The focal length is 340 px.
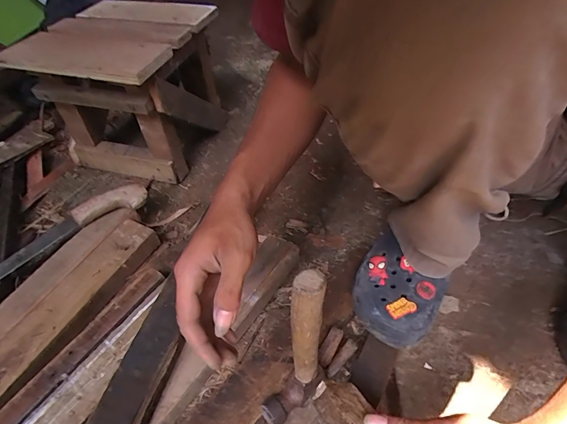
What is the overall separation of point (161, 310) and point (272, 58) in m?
0.904

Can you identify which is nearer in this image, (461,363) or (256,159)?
(256,159)

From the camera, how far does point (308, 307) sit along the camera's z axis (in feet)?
0.920

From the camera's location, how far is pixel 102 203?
59.6 centimetres

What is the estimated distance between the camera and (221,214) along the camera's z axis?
313 millimetres

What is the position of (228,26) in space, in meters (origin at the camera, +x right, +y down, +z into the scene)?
(-0.209, -0.705, 1.317)

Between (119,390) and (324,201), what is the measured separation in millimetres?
464

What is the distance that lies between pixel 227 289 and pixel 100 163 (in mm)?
591

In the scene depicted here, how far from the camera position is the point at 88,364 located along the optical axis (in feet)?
1.433

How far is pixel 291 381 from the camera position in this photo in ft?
1.282

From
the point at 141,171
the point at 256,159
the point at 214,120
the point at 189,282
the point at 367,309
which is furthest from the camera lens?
the point at 214,120

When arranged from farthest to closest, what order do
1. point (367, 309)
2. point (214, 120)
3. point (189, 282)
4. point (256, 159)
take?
point (214, 120), point (367, 309), point (256, 159), point (189, 282)

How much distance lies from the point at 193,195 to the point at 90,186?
0.233 m

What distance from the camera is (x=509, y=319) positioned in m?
0.494

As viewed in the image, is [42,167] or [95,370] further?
[42,167]

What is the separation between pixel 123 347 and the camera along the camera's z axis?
449mm

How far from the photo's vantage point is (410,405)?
424mm

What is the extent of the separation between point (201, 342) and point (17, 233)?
58.3cm

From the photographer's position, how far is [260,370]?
16.78 inches

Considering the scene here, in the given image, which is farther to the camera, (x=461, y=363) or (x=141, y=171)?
(x=141, y=171)

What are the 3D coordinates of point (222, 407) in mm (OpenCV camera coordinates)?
(-71, 228, 394)

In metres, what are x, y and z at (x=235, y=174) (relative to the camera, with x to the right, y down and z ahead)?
(-0.048, -0.038, 0.345)

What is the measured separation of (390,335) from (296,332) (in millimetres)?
141
